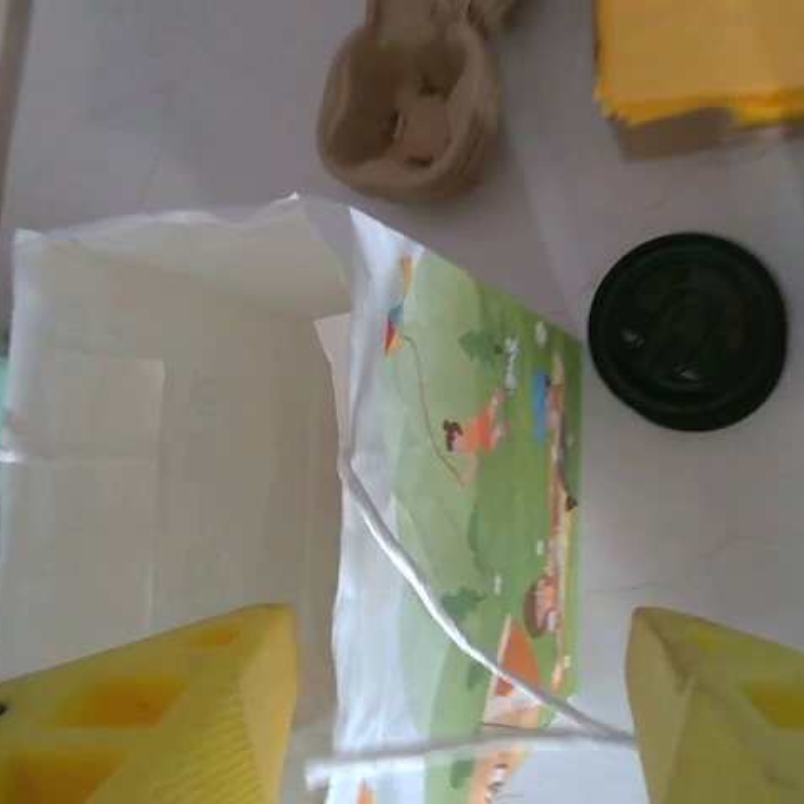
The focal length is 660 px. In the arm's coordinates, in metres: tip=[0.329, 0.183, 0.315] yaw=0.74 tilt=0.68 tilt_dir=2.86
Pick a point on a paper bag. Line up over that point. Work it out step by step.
Paper bag: pixel (175, 436)
Going straight down, the gripper lands at: (669, 510)
Offset right in the image ≈ -0.174 m
Offset up in the image ≈ 0.035 m
Image right, in the arm's axes = (cos(yaw), sin(yaw)) = (cos(0.74), sin(0.74)) = (0.738, 0.674)
Image up, in the arm's axes = (-sin(yaw), cos(yaw)) = (-0.674, 0.738)
Move = offset right × image right + offset up × image up = -0.174 × (0.738, 0.674) + 0.035 × (-0.674, 0.738) = (-0.152, -0.091) m
Goal = tip + move = (0.329, 0.183) + (-0.152, -0.091) = (0.177, 0.092) m
Length of the move = √((-0.152)² + (-0.091)²) = 0.177 m
Already lined up (within 0.02 m)? 0.177 ≥ 0.02, so no
